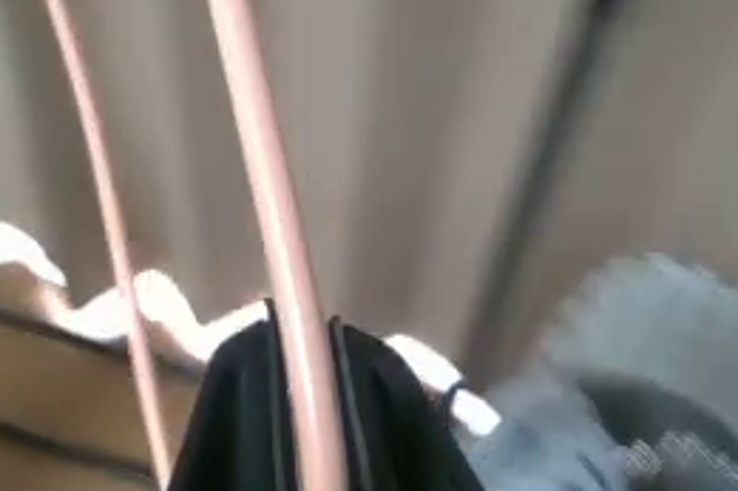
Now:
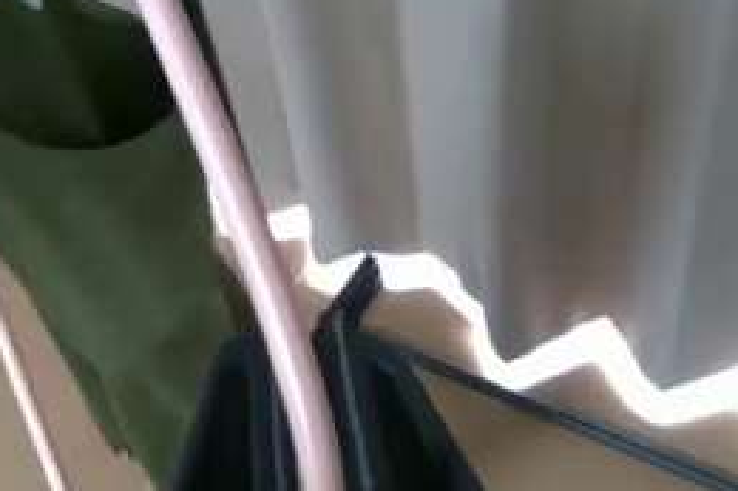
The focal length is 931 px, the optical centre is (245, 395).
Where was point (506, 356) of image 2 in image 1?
[73, 307]
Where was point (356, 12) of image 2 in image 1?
out of view
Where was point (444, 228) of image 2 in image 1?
[9, 194]
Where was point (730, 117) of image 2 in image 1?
[193, 72]
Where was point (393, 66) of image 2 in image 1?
out of view
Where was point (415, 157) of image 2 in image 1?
out of view
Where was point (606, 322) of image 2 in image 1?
[157, 269]
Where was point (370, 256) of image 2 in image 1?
out of view
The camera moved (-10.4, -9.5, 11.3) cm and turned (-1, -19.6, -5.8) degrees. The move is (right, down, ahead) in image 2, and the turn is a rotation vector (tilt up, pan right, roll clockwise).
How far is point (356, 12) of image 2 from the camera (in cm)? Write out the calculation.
Same point in image 1: out of view, so can't triangulate
Depth ≈ 95.1 cm
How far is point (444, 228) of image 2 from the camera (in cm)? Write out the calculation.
Same point in image 1: (9, 194)
Lens distortion: small
Without the rotation = (9, 194) rotated by (1, 19.6, 5.8) degrees = (354, 175)
Disparity in x = 354 - 444 = -90 px
Pixels from centre = 354 - 245 = 109 px
Depth = (focal length · move right - pixels from centre · move ahead) / disparity = (931 · (-10.4) - 109 · 11.3) / (-90) = (-9682.4 - 1231.7) / (-90) = -10914.1 / (-90) = 121.3 cm
